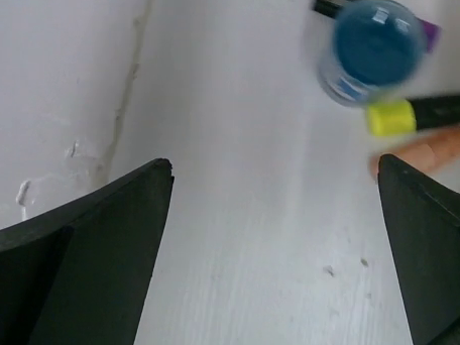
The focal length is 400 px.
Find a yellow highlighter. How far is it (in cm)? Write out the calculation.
Location: (406, 116)
Endpoints: (428, 96), (433, 127)
Apparent size = √((433 − 428)² + (127 − 96)²) = 31 px
True size ≈ 2.5 cm
Depth = focal length × true size ÷ apparent size = 400 × 2.5 ÷ 31 = 32.3 cm
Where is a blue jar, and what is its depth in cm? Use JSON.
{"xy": [377, 48], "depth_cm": 25.8}
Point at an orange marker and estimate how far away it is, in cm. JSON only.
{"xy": [433, 151], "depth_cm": 31.1}
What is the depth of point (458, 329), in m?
0.08
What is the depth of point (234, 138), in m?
0.32
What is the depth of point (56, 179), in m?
0.30
